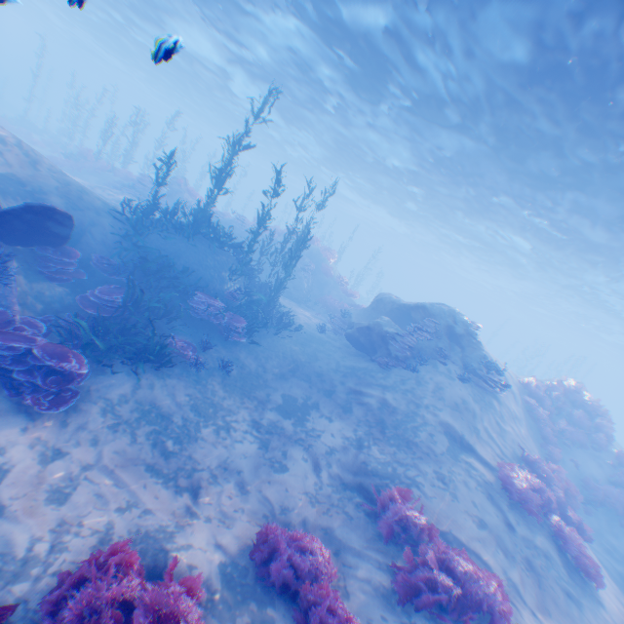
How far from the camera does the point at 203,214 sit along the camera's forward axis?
42.6 ft

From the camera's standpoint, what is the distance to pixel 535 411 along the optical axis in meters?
15.5

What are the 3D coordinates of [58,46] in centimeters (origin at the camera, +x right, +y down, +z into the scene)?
(-4864, -5088, 5975)

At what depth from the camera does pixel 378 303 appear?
59.2 feet

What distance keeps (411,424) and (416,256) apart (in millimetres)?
69510

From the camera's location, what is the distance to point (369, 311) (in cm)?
1852

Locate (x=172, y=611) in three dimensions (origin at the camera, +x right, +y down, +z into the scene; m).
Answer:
(-1.87, 4.00, 4.16)

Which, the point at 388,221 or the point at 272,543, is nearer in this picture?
the point at 272,543

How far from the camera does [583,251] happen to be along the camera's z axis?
21766 millimetres

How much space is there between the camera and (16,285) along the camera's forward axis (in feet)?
24.0

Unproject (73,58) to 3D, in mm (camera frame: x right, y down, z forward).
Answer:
(-48470, -51642, 63438)

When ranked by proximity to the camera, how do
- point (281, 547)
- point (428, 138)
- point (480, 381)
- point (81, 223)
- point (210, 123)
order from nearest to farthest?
point (281, 547) < point (81, 223) < point (480, 381) < point (428, 138) < point (210, 123)

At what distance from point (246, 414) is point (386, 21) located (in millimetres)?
14982

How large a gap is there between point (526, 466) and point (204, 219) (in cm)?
1584

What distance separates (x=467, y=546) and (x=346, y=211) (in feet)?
205

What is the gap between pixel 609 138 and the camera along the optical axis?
1142cm

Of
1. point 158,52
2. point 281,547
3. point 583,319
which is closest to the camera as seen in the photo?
point 158,52

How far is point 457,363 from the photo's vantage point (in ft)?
45.4

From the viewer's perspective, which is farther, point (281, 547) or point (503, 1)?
point (503, 1)

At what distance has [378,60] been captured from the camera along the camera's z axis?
14133mm

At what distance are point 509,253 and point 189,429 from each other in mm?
34463

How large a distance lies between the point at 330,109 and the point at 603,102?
52.6 ft

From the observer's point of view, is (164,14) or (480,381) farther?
(164,14)
